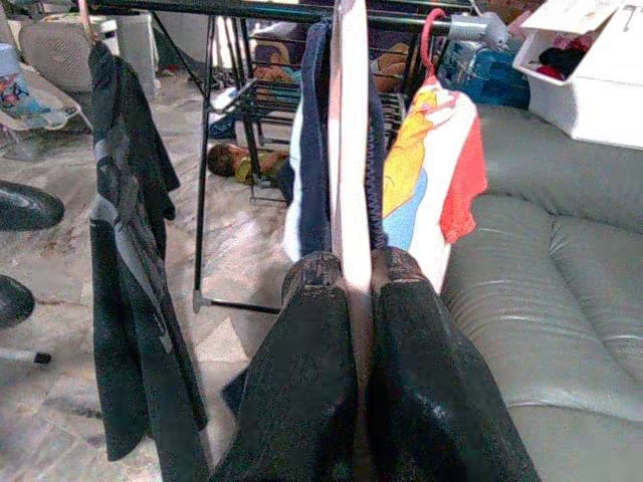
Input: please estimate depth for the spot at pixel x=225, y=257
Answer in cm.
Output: 127.1 cm
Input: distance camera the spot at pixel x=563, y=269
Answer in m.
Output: 0.752 m
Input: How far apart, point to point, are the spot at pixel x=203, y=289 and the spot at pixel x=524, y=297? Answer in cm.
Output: 83.0 cm
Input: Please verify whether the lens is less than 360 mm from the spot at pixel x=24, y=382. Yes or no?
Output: no
